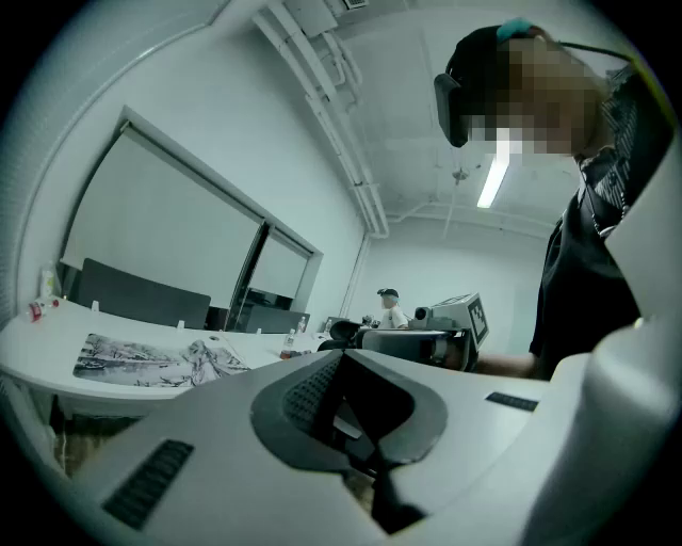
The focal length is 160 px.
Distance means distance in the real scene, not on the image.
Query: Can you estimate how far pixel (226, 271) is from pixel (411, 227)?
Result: about 2.81 metres
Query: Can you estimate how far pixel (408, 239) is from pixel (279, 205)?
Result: about 2.23 metres
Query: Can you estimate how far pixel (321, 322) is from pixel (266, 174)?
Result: about 1.80 metres
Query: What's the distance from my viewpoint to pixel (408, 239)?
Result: about 2.65 metres
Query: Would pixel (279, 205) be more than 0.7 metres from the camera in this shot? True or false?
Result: true
